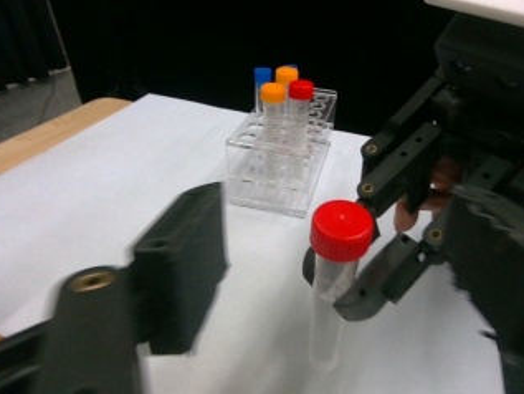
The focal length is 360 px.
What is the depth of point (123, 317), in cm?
6.0
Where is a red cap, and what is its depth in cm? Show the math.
Location: (338, 237)
Edge pixels: (311, 230), (372, 230)
Size in the image = 372 - 311 = 61 px
Physical size ≈ 2.4 cm
Depth = focal length · physical size / size in the image = 360 · 2.4 / 61 = 14.2 cm
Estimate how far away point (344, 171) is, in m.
0.43
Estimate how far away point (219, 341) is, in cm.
24.7
